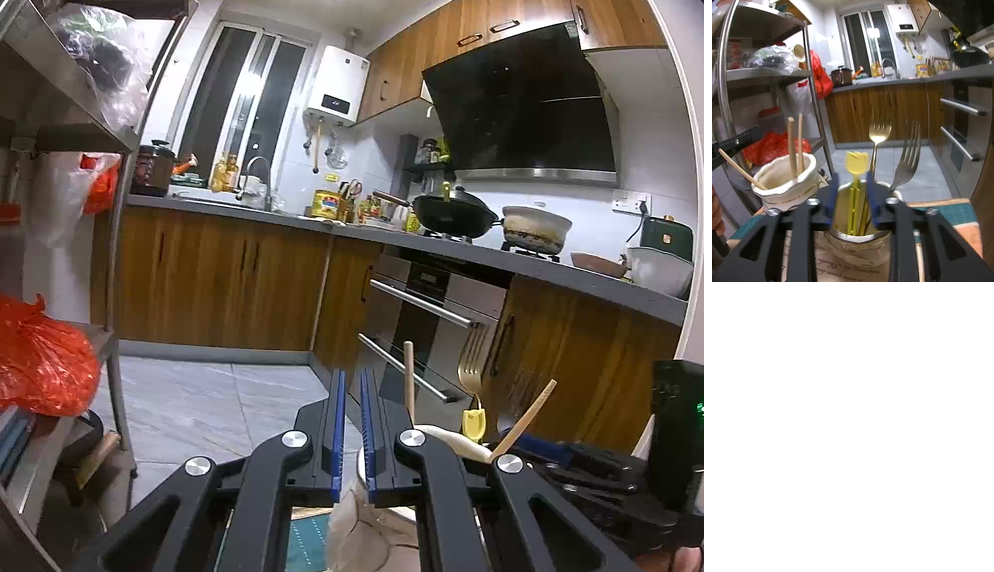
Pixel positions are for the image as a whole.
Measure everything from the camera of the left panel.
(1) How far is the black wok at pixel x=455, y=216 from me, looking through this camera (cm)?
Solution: 113 cm.
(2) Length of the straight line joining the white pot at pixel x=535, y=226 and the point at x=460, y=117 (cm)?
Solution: 80 cm.
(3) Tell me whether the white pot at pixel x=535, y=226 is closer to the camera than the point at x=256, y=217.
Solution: Yes.
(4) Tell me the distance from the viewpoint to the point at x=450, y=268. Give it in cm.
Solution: 86 cm.
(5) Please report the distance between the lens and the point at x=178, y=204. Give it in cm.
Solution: 121 cm.
